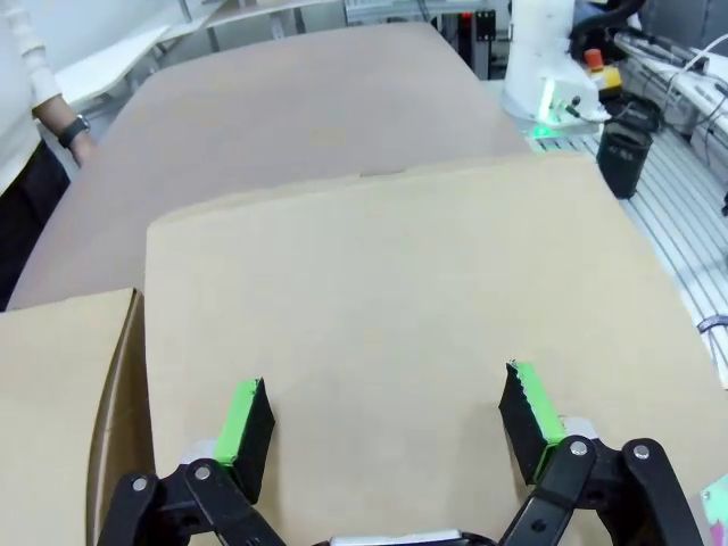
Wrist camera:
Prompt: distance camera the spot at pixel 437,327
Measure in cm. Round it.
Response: 16 cm

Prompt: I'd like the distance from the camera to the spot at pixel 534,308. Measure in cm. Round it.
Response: 16 cm

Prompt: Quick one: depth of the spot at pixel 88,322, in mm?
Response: 188 mm

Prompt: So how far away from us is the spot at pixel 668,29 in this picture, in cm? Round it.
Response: 195 cm

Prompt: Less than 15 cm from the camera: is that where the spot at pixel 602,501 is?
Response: yes

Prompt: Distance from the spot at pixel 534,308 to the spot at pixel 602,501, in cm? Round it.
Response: 9 cm

